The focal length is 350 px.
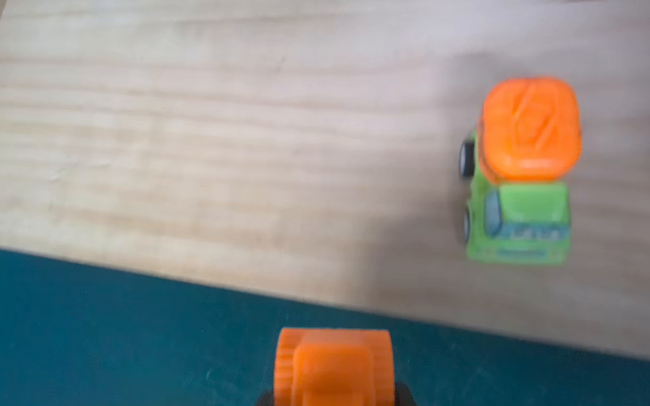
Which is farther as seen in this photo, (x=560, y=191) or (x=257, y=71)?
(x=257, y=71)

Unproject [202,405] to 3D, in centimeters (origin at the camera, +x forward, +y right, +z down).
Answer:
(20.2, -7.0, 10.9)

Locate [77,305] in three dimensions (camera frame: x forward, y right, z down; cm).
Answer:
(23.8, -16.9, 6.5)

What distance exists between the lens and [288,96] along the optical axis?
164 mm

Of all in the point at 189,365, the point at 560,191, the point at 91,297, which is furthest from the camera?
the point at 91,297

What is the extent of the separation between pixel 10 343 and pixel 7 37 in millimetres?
191

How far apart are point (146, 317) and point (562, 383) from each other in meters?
0.233

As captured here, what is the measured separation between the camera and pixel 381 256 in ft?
0.446

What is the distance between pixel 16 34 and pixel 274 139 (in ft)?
0.649

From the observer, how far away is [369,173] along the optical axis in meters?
0.145

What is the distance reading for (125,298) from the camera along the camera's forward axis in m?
0.231

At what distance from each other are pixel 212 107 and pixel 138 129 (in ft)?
0.139

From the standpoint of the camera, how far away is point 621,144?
0.126m

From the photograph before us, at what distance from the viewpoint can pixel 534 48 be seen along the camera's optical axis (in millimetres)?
142

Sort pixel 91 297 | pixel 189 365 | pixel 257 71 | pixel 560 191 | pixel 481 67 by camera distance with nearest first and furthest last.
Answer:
1. pixel 560 191
2. pixel 481 67
3. pixel 257 71
4. pixel 189 365
5. pixel 91 297

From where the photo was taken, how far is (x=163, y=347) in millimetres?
216

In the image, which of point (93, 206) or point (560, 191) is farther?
point (93, 206)

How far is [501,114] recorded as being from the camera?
0.106 m

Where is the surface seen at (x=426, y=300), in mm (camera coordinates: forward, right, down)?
(129, 37, 33)

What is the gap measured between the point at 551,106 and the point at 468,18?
0.228ft

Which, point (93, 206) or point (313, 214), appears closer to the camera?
point (313, 214)

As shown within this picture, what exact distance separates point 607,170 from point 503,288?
0.174ft

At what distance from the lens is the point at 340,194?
14.6cm
